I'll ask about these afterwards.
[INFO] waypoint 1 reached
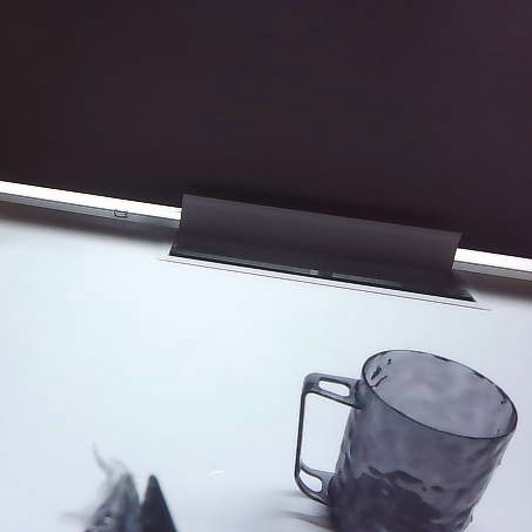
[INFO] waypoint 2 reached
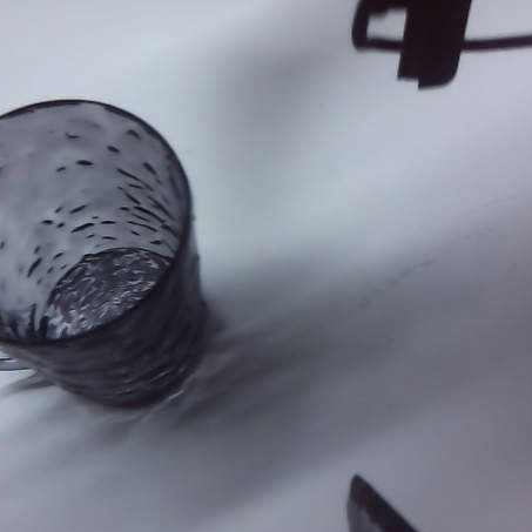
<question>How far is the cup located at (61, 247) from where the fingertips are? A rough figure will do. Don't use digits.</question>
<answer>fifteen centimetres</answer>
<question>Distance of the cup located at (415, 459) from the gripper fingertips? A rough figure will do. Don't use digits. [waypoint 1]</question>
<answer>twenty centimetres</answer>
